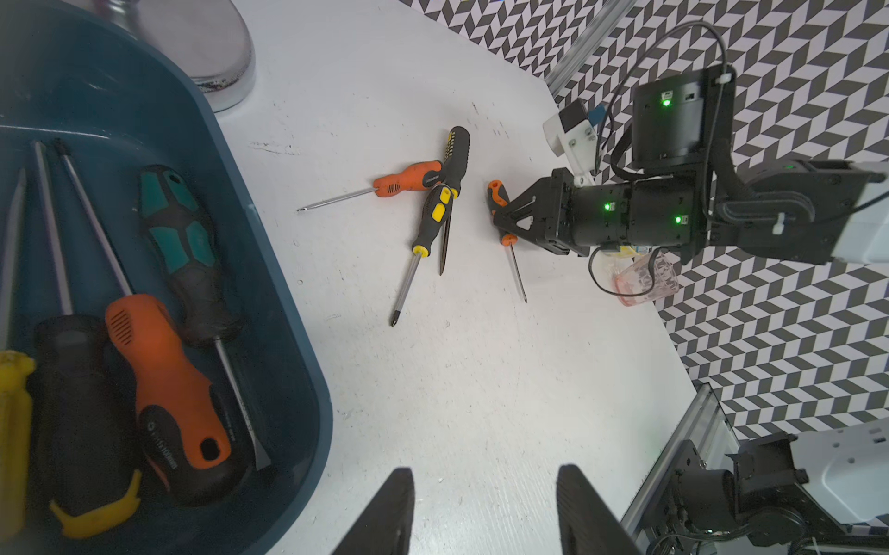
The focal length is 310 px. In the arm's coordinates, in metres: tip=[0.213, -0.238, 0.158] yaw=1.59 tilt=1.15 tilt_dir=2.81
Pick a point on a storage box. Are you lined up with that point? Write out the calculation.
Storage box: at (309, 375)
Where the gripper would land, going straight down: (330, 486)
Gap right in the image: about -0.039 m
Gap up in the image: about 0.040 m
Image right, in the arm's axes = (cos(yaw), sin(yaw)) = (cos(1.59), sin(1.59)) = (-0.019, 1.000)
Image up, in the arm's axes = (-sin(yaw), cos(yaw)) = (-1.000, -0.019)
Move = gap right * image right + gap up * image up = -0.039 * (-0.019, 1.000) + 0.040 * (-1.000, -0.019) = (-0.039, -0.040) m
Target = tip + move = (0.213, -0.238) + (-0.039, -0.040) = (0.174, -0.278) m
Distance to move = sqrt((-0.039)^2 + (-0.040)^2) = 0.056 m
Lined up (within 0.02 m)? 0.056 >= 0.02, so no
